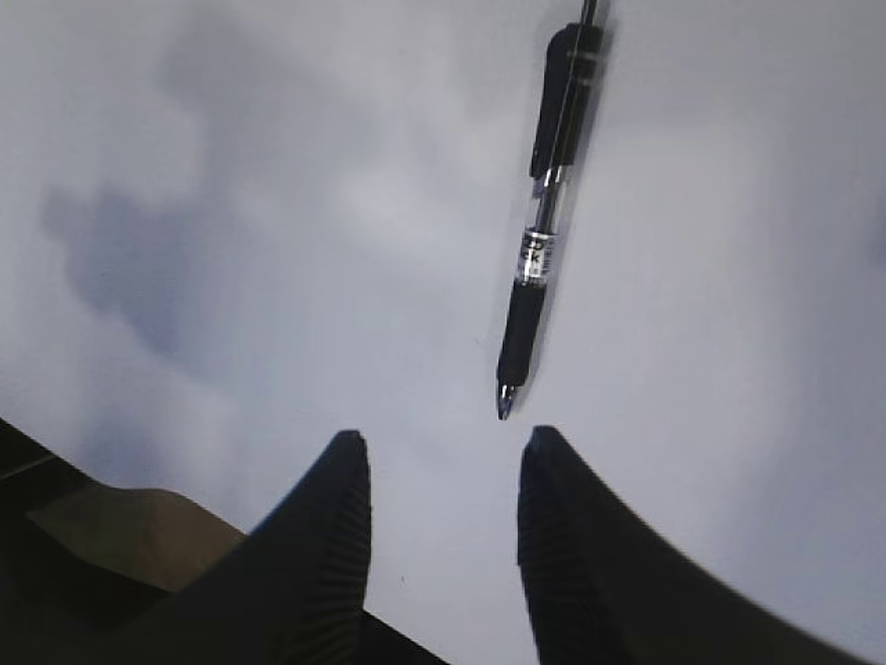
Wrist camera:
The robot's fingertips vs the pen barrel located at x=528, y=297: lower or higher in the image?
lower
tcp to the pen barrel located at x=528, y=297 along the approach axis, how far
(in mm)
115
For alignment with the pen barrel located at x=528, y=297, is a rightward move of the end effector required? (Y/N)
Y
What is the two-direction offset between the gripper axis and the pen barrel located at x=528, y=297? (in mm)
right by 33 and down by 21
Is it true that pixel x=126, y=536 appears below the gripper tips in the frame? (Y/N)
Y
